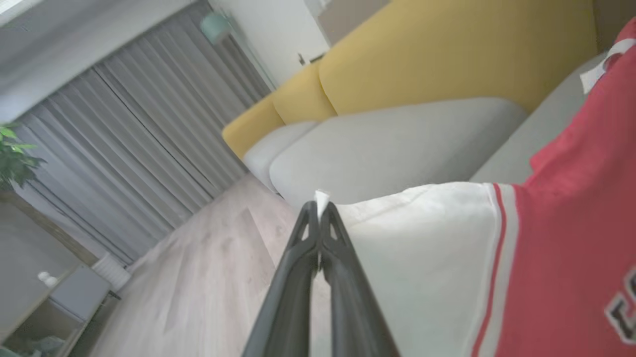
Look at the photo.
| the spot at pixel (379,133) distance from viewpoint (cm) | 77.6 |
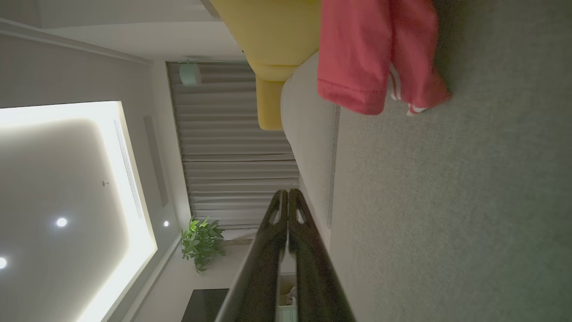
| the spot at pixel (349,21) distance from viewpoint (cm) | 15.3 |
